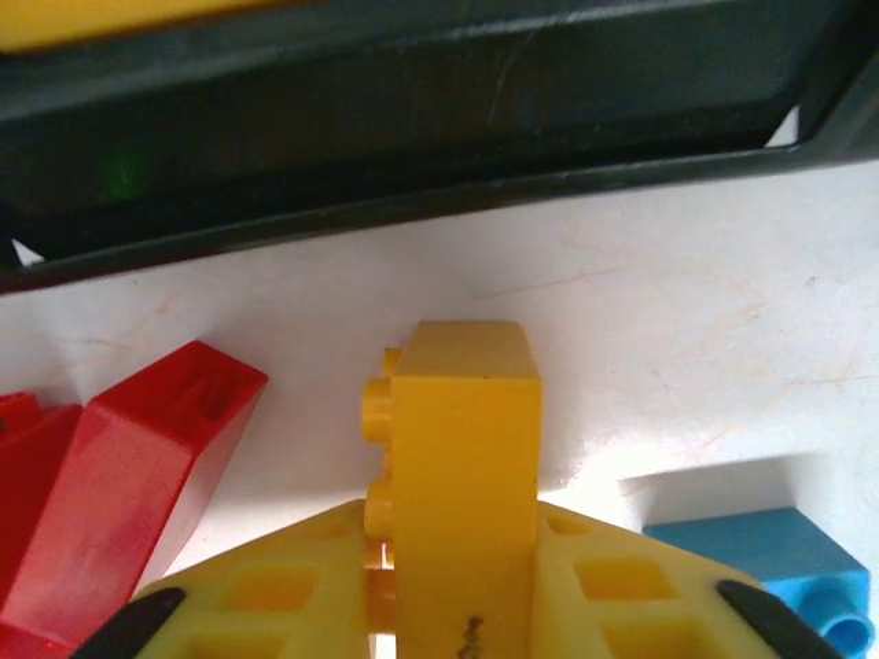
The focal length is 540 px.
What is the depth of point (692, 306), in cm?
9.8
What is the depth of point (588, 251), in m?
0.096
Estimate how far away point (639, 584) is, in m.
0.071
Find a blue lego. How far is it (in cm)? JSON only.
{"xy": [776, 545], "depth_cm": 9.7}
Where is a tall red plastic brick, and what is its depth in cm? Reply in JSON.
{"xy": [154, 442], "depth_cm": 7.1}
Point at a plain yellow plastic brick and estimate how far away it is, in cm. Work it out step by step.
Location: (456, 408)
Edges: (370, 490), (536, 490)
Size in pixels = 536 − 370 = 166 px
Actual size ≈ 2.4 cm
Distance from the camera = focal length × actual size ÷ size in pixels = 540 × 2.4 ÷ 166 = 7.8 cm
